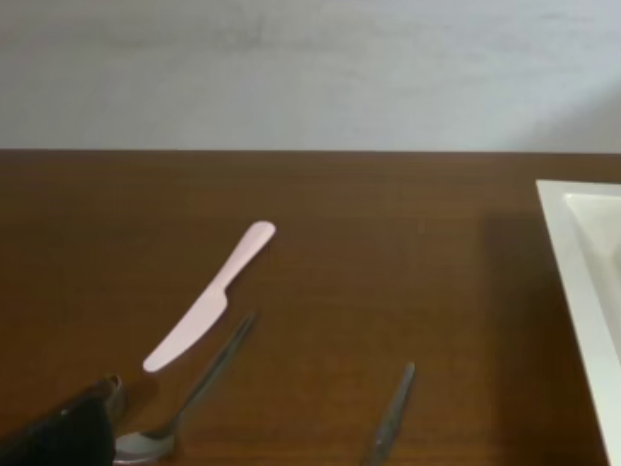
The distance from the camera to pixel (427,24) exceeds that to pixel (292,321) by 16.1 cm.
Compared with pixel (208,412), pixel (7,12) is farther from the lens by 28.1 cm.
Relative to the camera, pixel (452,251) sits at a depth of 43.3 cm.
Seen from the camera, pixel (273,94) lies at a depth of 59.9 cm.
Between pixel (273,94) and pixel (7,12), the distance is 27.9 cm.
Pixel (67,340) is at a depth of 38.2 cm.
